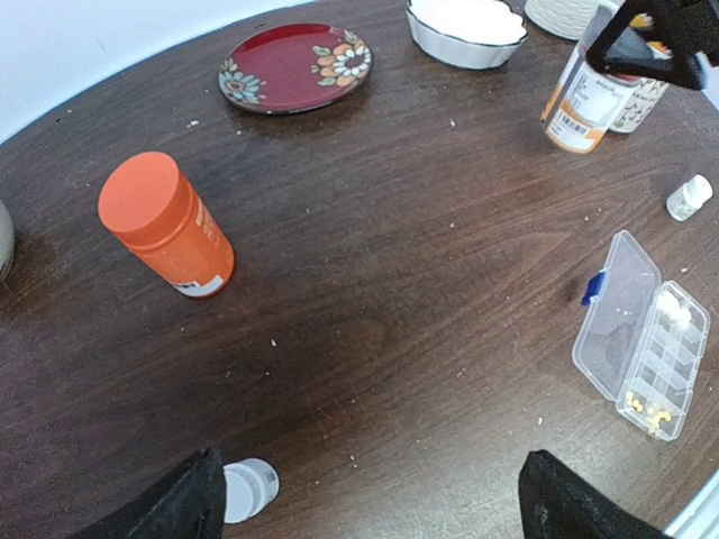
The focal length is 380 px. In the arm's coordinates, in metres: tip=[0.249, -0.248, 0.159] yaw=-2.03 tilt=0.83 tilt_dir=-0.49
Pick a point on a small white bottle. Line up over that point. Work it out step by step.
Small white bottle: at (690, 197)
Spot straight below the gripper: (365, 453)
Error right in the picture ≈ 0.317 m
Error up in the picture ≈ 0.201 m
Picture right, in the arm's axes = (cos(yaw), sin(yaw)) = (cos(-2.03), sin(-2.03)) = (-0.443, -0.896)
Picture up, in the arm's axes = (-sin(yaw), cos(yaw)) = (0.896, -0.443)
Move = error right × picture right + error up × picture up = 0.317 × (-0.443, -0.896) + 0.201 × (0.896, -0.443) = (0.040, -0.373) m
Goal = tip + move = (0.249, -0.248) + (0.040, -0.373) = (0.289, -0.621) m
Distance to move = √(0.040² + (-0.373)²) = 0.375 m
Lined up before moving (within 0.02 m)? 0.375 ≥ 0.02, so no
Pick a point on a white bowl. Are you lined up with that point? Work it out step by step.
White bowl: at (461, 53)
Spot straight below the gripper: (365, 453)
Error right in the picture ≈ 0.093 m
Error up in the picture ≈ 0.364 m
Picture right, in the arm's axes = (cos(yaw), sin(yaw)) = (cos(-2.03), sin(-2.03)) = (-0.443, -0.896)
Picture up, in the arm's axes = (-sin(yaw), cos(yaw)) = (0.896, -0.443)
Move = error right × picture right + error up × picture up = 0.093 × (-0.443, -0.896) + 0.364 × (0.896, -0.443) = (0.285, -0.245) m
Goal = tip + move = (0.249, -0.248) + (0.285, -0.245) = (0.534, -0.493) m
Distance to move = √(0.285² + (-0.245)²) = 0.376 m
Lined up (within 0.02 m)? 0.376 ≥ 0.02, so no
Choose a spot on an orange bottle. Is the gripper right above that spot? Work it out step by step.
Orange bottle: at (151, 207)
Spot straight below the gripper: (365, 453)
Error right in the picture ≈ -0.113 m
Error up in the picture ≈ 0.113 m
Picture right, in the arm's axes = (cos(yaw), sin(yaw)) = (cos(-2.03), sin(-2.03)) = (-0.443, -0.896)
Picture up, in the arm's axes = (-sin(yaw), cos(yaw)) = (0.896, -0.443)
Move = error right × picture right + error up × picture up = -0.113 × (-0.443, -0.896) + 0.113 × (0.896, -0.443) = (0.151, 0.051) m
Goal = tip + move = (0.249, -0.248) + (0.151, 0.051) = (0.400, -0.197) m
Distance to move = √(0.151² + 0.051²) = 0.159 m
Lined up (within 0.02 m)? 0.159 ≥ 0.02, so no
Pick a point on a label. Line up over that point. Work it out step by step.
Label: at (191, 289)
Spot straight below the gripper: (365, 453)
Error right in the picture ≈ -0.123 m
Error up in the picture ≈ 0.103 m
Picture right, in the arm's axes = (cos(yaw), sin(yaw)) = (cos(-2.03), sin(-2.03)) = (-0.443, -0.896)
Picture up, in the arm's axes = (-sin(yaw), cos(yaw)) = (0.896, -0.443)
Move = error right × picture right + error up × picture up = -0.123 × (-0.443, -0.896) + 0.103 × (0.896, -0.443) = (0.147, 0.065) m
Goal = tip + move = (0.249, -0.248) + (0.147, 0.065) = (0.396, -0.183) m
Distance to move = √(0.147² + 0.065²) = 0.161 m
Lined up before moving (within 0.02 m)? 0.161 ≥ 0.02, so no
